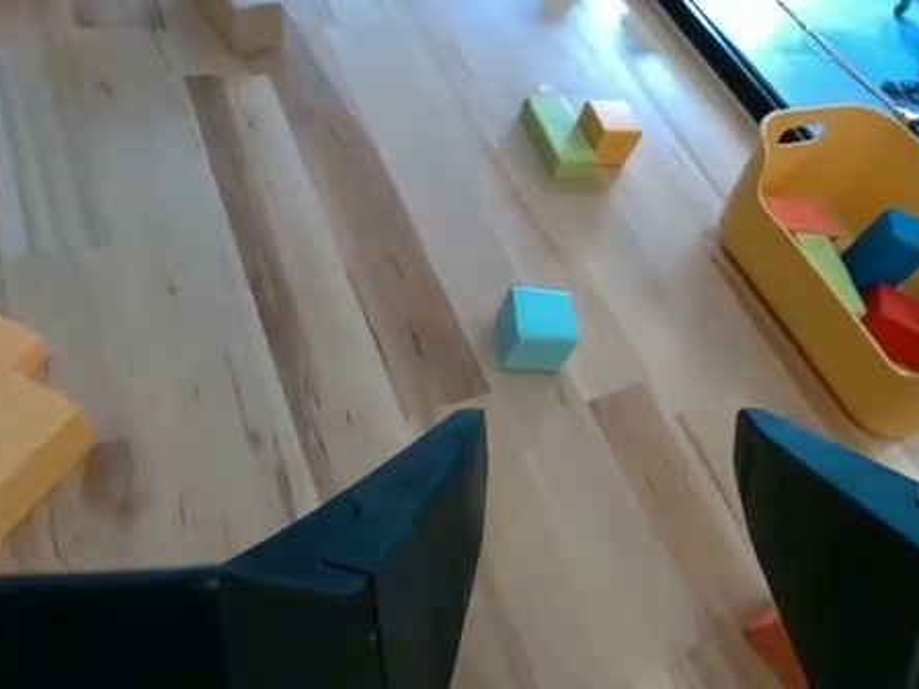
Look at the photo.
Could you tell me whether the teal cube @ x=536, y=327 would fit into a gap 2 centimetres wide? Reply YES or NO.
NO
